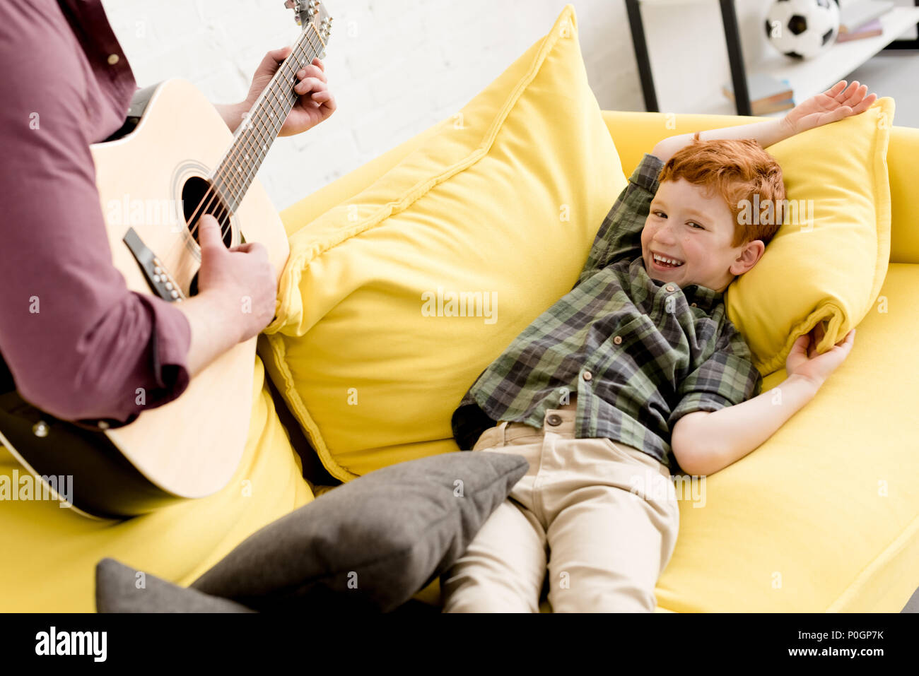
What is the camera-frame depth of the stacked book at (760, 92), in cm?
276.0
